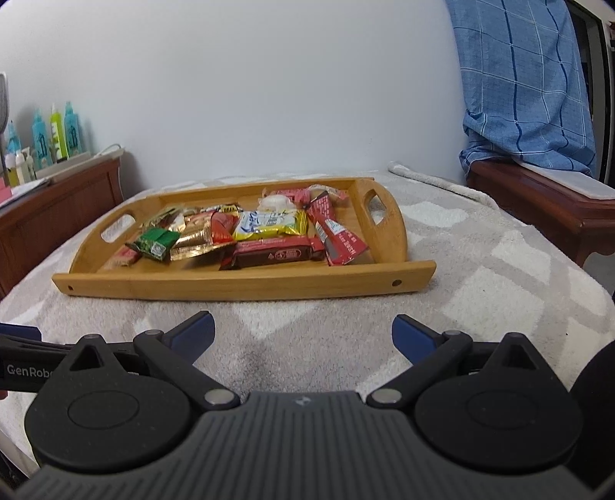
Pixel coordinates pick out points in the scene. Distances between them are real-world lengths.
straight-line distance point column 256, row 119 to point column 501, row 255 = 62.5 centimeters.
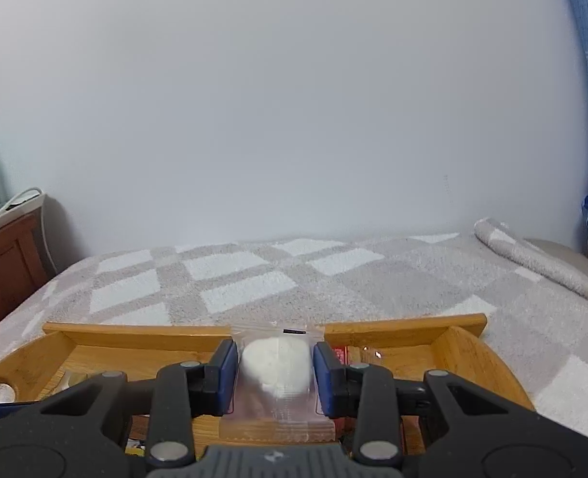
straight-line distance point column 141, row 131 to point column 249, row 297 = 34.6 centimeters.
